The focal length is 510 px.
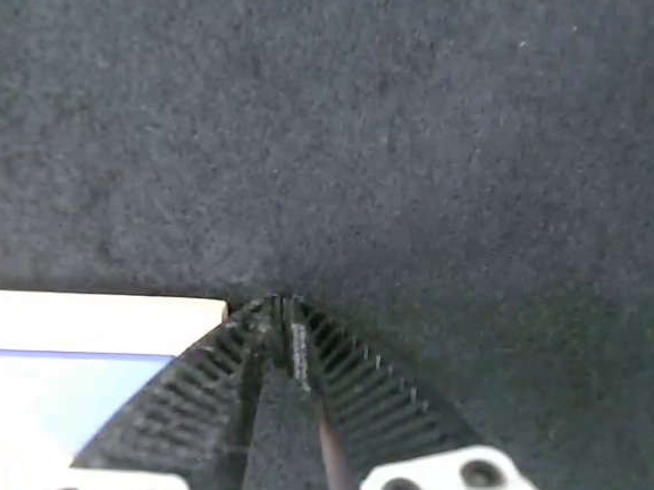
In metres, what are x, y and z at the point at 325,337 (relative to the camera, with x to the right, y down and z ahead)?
(0.000, 0.020, 0.114)

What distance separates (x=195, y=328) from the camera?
118 millimetres

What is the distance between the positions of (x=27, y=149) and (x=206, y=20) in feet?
0.155

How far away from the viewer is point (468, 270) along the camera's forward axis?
0.398 feet

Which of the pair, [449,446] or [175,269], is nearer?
[449,446]

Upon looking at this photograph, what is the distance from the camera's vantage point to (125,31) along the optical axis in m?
0.107

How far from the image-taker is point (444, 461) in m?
0.080

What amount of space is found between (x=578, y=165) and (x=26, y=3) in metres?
0.123

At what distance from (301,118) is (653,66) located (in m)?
0.079

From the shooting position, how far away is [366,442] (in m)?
0.086

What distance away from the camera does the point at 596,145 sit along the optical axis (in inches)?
4.62

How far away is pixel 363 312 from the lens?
0.401ft

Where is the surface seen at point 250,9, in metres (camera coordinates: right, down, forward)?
(-0.016, -0.049, 0.108)

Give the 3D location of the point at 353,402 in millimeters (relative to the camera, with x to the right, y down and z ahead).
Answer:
(5, 29, 95)

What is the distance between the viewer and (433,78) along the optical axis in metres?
0.113

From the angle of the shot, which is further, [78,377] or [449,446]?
[78,377]

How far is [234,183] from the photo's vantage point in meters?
0.115

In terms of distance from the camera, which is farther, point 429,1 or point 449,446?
point 429,1

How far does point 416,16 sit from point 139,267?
8.2 centimetres

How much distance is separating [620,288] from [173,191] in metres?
0.107

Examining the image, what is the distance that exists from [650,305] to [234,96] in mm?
109
